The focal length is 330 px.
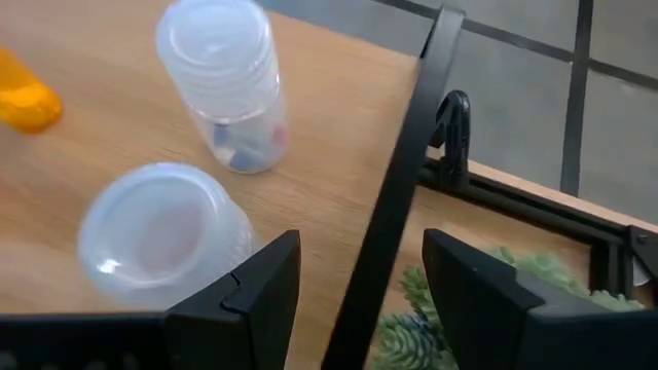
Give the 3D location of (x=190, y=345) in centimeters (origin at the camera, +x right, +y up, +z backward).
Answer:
(-1.8, -2.0, -4.0)

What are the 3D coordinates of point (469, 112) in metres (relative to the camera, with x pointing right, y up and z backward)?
(0.110, 0.061, -0.275)

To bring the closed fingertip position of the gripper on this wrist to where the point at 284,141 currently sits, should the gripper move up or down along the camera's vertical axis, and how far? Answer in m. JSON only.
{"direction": "up", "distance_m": 0.037}

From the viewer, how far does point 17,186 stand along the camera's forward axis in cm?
13.4

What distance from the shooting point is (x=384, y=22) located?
4.951 feet

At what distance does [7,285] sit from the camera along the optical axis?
4.71 inches

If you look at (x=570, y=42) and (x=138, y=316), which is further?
(x=570, y=42)

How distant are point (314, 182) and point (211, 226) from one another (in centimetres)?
5.6

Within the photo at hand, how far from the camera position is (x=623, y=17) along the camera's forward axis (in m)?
1.547

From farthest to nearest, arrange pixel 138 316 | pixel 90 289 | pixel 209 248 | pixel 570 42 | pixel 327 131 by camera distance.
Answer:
pixel 570 42 > pixel 327 131 > pixel 90 289 > pixel 209 248 > pixel 138 316

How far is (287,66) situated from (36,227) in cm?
12.5

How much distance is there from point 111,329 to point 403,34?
1.645m

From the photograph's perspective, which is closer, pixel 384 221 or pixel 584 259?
pixel 384 221

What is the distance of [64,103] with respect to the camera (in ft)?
0.488

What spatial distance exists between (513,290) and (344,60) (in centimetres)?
13.8

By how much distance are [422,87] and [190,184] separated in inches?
3.52

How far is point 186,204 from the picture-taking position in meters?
0.100

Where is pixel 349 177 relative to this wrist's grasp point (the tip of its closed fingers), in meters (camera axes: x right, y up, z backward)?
(-0.005, 0.022, -0.037)

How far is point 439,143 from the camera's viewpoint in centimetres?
29.7

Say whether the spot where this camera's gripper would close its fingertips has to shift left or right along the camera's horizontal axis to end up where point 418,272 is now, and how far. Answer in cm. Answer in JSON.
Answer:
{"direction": "right", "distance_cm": 3.7}

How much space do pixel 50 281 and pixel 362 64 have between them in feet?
0.528

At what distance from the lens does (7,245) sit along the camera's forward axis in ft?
0.410

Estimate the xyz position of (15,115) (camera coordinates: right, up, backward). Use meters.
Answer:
(-0.128, 0.028, -0.132)

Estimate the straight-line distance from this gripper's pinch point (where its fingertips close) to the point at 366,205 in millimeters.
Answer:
34

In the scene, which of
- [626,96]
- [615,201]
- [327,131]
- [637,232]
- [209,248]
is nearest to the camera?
[209,248]

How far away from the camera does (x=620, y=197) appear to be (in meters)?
1.161
